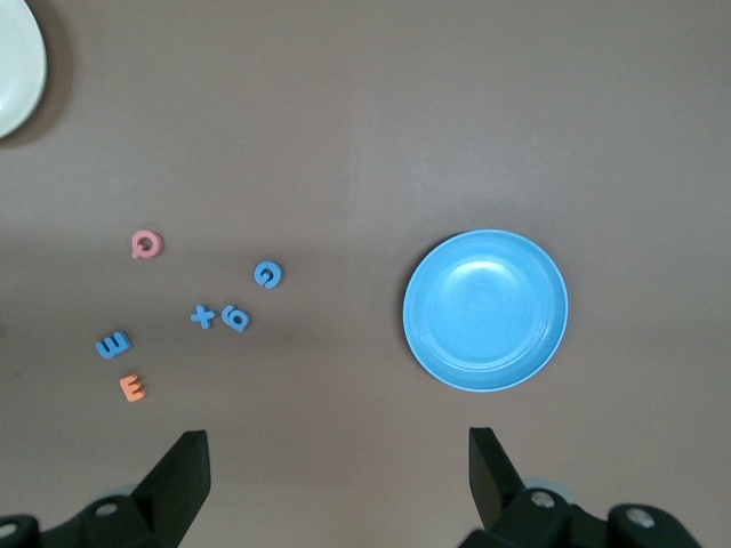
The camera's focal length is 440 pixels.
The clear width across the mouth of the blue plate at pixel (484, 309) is 0.187 m.
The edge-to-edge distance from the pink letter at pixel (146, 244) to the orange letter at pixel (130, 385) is 0.150 m.
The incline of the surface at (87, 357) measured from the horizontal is 0 deg.
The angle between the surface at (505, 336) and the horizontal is 1 deg.
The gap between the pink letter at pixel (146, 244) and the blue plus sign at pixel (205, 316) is 0.079 m.
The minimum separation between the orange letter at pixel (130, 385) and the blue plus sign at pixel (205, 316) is 0.104 m.
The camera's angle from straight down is 7 deg.
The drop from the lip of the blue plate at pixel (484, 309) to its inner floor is 0.020 m.
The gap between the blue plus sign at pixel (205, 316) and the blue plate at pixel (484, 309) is 0.231 m.
